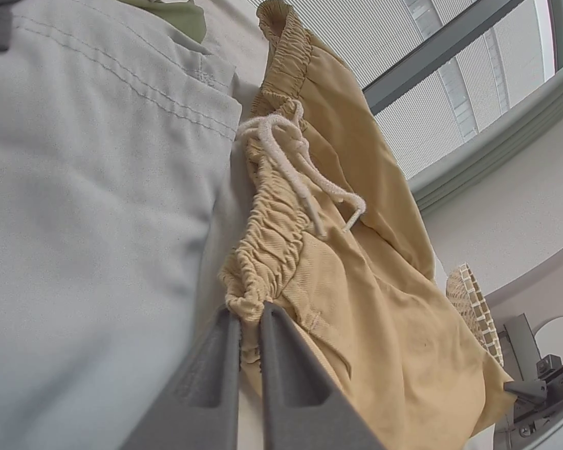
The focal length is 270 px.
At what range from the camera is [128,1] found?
4.03 inches

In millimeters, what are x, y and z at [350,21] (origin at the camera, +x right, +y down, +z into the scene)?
(355, -912, 979)

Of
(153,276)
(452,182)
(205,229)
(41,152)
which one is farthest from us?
(452,182)

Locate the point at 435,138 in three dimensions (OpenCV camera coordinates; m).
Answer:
(1.013, -0.508, 1.540)

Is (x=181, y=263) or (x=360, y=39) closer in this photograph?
(x=181, y=263)

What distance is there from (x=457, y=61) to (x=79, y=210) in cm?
170.4

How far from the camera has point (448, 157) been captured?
159.4 centimetres

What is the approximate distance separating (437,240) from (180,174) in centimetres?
211.5

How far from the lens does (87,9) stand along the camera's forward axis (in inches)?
2.47

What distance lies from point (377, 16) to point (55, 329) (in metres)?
1.45

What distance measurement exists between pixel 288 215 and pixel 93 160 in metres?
0.08

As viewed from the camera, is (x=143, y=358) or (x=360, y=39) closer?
(x=143, y=358)

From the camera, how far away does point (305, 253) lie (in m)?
0.11

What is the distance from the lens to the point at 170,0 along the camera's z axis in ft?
0.47

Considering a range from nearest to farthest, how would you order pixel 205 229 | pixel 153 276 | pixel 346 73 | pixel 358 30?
pixel 153 276 < pixel 205 229 < pixel 346 73 < pixel 358 30

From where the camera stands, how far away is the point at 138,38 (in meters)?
0.08

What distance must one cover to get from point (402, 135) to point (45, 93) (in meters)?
1.72

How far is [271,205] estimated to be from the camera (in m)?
0.11

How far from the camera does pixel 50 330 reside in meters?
0.04

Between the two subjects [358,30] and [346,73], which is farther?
[358,30]

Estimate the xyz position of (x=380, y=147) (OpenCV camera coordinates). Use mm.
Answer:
(79, -58, 197)

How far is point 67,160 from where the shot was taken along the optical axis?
54 millimetres

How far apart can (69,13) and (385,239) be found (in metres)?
0.27
